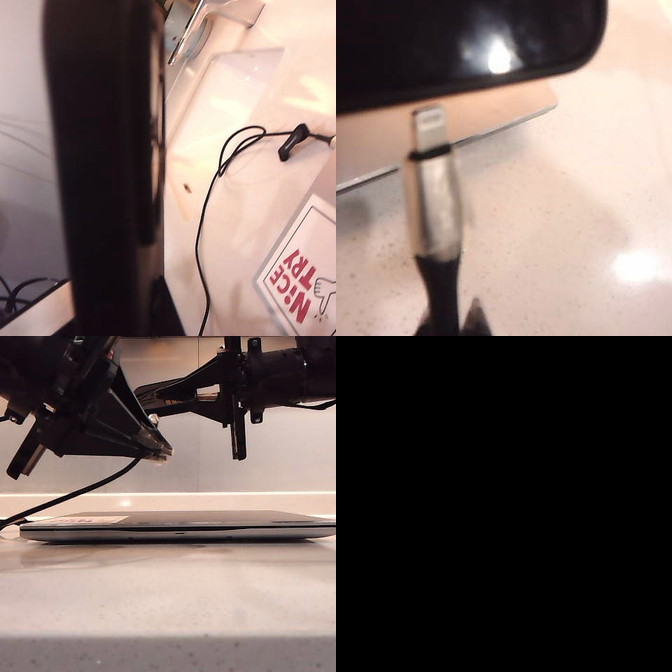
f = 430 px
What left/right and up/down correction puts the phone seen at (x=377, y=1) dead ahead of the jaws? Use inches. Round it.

Correction is 0 inches left and 3 inches up.

